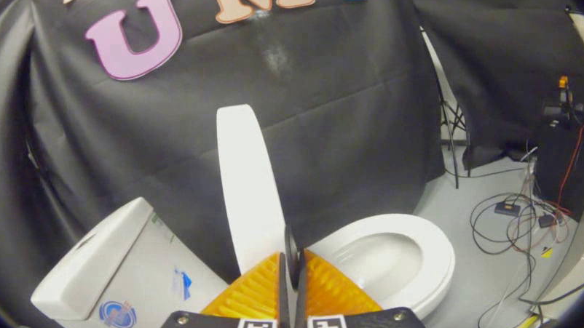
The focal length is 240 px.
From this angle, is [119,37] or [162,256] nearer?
[162,256]

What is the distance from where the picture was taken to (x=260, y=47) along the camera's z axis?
2.083ft

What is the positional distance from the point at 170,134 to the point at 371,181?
2.279 ft

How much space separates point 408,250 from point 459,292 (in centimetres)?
44.1

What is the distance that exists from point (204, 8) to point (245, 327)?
80.5 cm

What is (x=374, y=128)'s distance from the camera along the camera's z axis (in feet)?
2.58

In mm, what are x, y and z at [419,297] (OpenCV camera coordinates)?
(205, 246, 286)

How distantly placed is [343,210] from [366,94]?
1.561ft

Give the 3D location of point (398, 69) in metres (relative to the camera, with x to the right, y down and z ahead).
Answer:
(0.400, -0.407, 0.767)

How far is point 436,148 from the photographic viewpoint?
3.411ft

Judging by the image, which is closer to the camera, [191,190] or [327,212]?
[191,190]

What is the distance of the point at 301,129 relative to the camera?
2.367ft

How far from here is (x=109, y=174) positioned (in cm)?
57.3

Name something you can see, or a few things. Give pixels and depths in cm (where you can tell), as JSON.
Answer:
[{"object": "white seat ring", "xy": [438, 257]}, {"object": "white toilet lid", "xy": [248, 184]}, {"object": "white tank", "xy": [92, 264]}, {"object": "black stand", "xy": [452, 126], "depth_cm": 115.0}, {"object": "open bowl", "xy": [379, 260], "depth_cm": 47.1}]

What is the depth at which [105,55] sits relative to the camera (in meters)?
0.49

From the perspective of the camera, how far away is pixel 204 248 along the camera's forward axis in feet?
2.35

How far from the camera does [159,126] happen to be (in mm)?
604

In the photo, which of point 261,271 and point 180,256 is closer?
point 261,271
